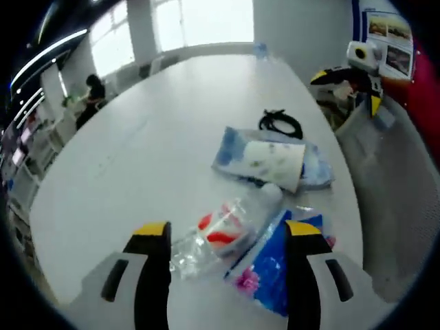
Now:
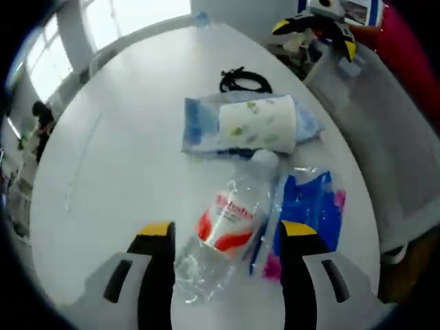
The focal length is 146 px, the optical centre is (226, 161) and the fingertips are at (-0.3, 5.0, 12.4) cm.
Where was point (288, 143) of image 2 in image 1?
[291, 183]
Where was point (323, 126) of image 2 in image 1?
[334, 177]
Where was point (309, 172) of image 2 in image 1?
[305, 211]
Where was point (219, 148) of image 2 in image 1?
[240, 174]
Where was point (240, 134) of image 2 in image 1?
[257, 166]
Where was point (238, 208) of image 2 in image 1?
[234, 218]
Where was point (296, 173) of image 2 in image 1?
[295, 210]
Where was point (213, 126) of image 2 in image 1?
[240, 154]
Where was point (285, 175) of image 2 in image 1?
[285, 209]
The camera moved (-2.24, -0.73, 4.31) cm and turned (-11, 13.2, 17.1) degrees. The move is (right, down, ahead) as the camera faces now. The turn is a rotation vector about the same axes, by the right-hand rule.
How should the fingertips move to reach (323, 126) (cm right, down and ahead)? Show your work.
Same point in image 1: (334, 177)
Lens distortion: too large to triangulate
Depth by eye ≈ 18.5 cm
Right of the camera ≈ 15.1 cm
Down from the camera ≈ -5.4 cm
From the fingertips = (right, down, depth) - fingertips = (15.1, -5.4, 18.5) - (-0.3, 5.0, 12.4) = (15.4, -10.4, 6.1) cm
Would the fingertips close on that exact spot? no
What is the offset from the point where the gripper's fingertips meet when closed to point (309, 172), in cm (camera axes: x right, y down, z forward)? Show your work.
Same point in image 1: (305, 211)
Lens distortion: too large to triangulate
Depth by eye ≈ 14.7 cm
Right of the camera ≈ 9.6 cm
Down from the camera ≈ 1.2 cm
From the fingertips = (right, down, depth) - fingertips = (9.6, 1.2, 14.7) - (-0.3, 5.0, 12.4) = (9.9, -3.8, 2.3) cm
Would the fingertips close on that exact spot? no
